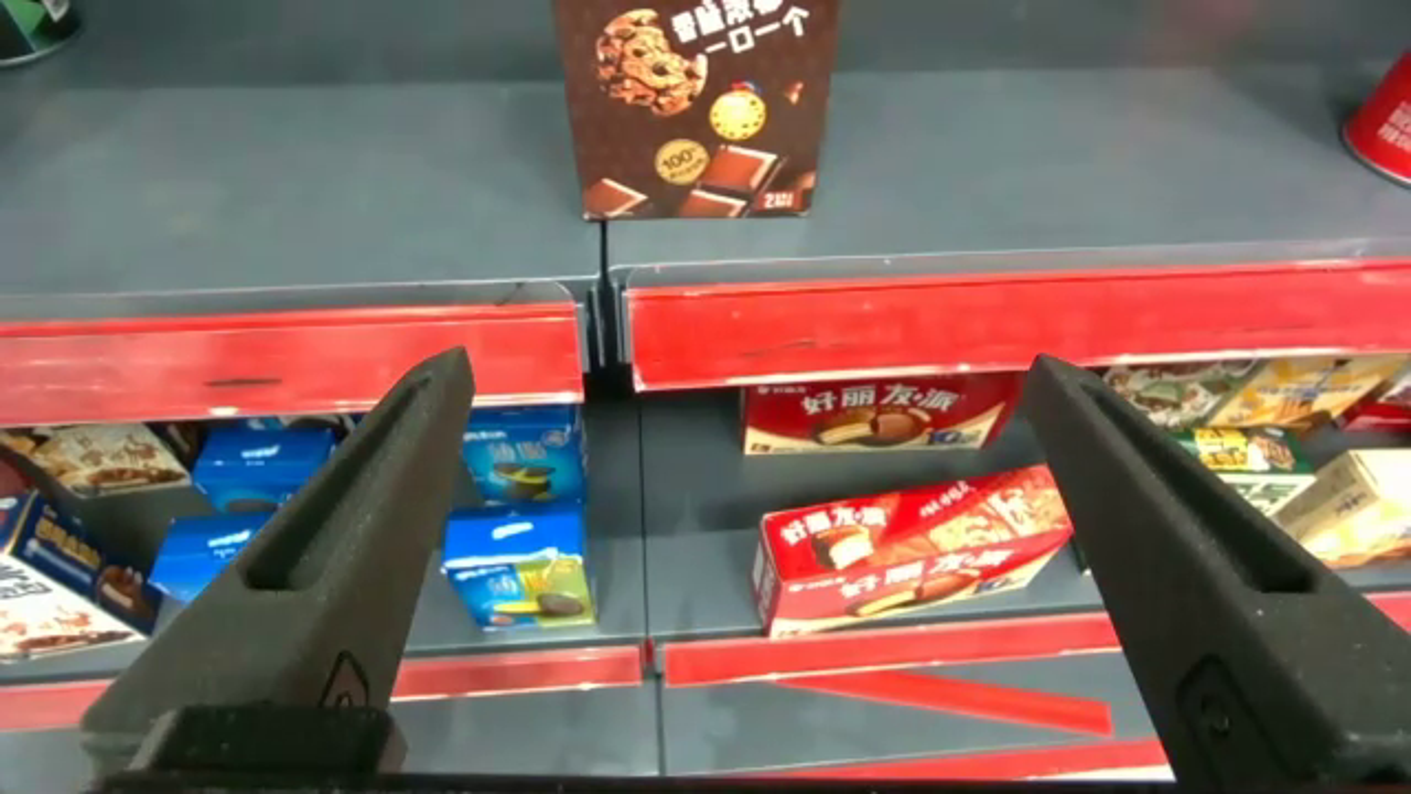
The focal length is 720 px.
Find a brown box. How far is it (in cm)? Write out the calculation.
Position in the image: (695, 100)
Edges: (569, 110), (825, 110)
Apparent span = 825 - 569 = 256 px
Actual span ~ 9.6 cm
Distance = focal length * actual span / apparent span = 720 * 9.6 / 256 = 27.0 cm
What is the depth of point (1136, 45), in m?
0.406
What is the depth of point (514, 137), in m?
0.332
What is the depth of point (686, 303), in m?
0.288
